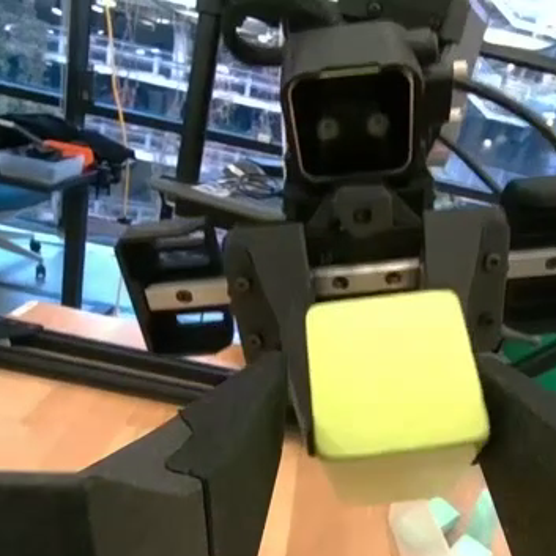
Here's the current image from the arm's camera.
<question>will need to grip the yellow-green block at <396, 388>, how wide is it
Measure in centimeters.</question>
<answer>About 3.1 cm</answer>
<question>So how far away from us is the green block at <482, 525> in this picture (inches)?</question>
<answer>About 18.3 in</answer>
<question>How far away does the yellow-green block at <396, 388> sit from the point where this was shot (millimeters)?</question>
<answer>About 95 mm</answer>
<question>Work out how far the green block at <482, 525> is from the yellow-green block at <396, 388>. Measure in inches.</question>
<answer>About 17.2 in</answer>
